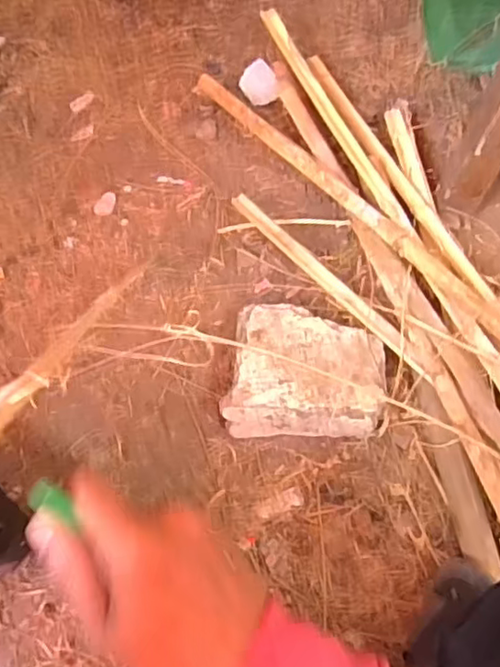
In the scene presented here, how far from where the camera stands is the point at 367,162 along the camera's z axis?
97.7 centimetres

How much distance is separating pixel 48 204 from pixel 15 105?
246mm

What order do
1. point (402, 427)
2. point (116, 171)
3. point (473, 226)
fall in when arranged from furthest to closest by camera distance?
1. point (116, 171)
2. point (473, 226)
3. point (402, 427)

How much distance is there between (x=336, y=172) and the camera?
3.105 feet

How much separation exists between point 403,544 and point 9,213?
79.1 centimetres

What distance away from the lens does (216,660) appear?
25.5 centimetres

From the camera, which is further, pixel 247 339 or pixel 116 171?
pixel 116 171

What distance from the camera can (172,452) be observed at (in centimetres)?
83.7

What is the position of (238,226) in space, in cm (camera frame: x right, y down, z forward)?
(-1.9, -17.0, 99.8)

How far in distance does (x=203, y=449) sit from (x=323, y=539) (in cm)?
19.5

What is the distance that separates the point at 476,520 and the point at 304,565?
0.215 metres

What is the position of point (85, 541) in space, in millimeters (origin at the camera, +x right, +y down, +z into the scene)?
(-73, 92, 271)

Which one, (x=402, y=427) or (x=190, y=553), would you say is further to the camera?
(x=402, y=427)

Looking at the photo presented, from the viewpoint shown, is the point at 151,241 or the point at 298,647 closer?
the point at 298,647

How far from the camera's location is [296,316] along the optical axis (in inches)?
33.13

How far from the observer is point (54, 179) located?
1.056 m

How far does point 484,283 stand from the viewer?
86.4 cm

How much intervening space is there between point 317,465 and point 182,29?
88.3cm

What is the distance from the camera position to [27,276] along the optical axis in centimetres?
97.1

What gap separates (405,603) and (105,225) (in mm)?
708

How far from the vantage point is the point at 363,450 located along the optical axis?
0.823 metres

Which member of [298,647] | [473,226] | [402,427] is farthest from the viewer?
[473,226]

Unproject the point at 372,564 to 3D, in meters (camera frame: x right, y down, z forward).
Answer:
(0.152, 0.286, 0.763)
